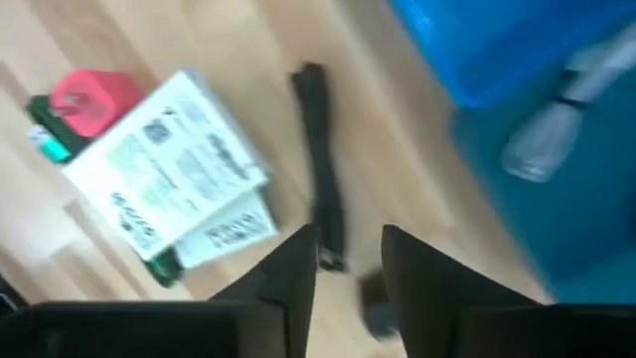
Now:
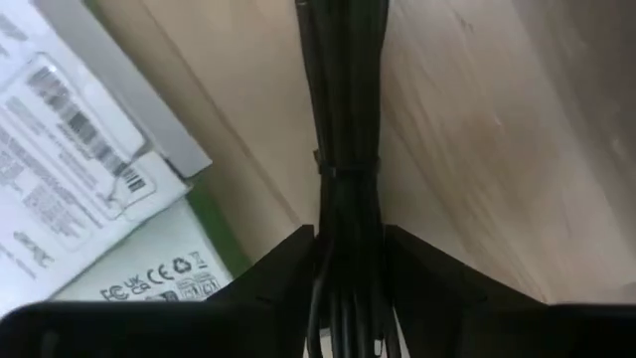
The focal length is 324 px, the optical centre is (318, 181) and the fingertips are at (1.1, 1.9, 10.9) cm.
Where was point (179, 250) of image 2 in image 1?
[248, 210]
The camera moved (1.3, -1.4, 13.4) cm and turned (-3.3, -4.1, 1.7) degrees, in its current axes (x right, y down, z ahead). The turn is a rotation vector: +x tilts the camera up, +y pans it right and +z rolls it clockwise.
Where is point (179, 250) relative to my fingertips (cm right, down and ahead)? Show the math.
Match in image 1: (248, 210)
Lens distortion: small
Corrected for the turn = (248, 210) rotated by (3.3, 4.1, -1.7) degrees = (273, 193)
Disparity in x = 273 - 179 = 94 px
Pixels from centre = 273 - 318 = -45 px
Depth = (focal length × move right - pixels from centre × move ahead) / disparity = (324 × 1.3 - (-45) × 13.4) / 94 = (421.2 - (-603)) / 94 = 1024.2 / 94 = 10.9 cm
Right of the camera = (x - centre x) × depth / focal length = (179 - 318) × 10.9 / 324 = -4.7 cm
Down from the camera = (y - centre y) × depth / focal length = (250 - 181) × 10.9 / 324 = 2.3 cm
From the fingertips = (right, down, depth) - fingertips = (-4.7, 2.3, 10.9) - (1.1, 1.9, 10.9) = (-5.8, 0.4, 0.0) cm
If I closed now, would that point be between the fingertips? no
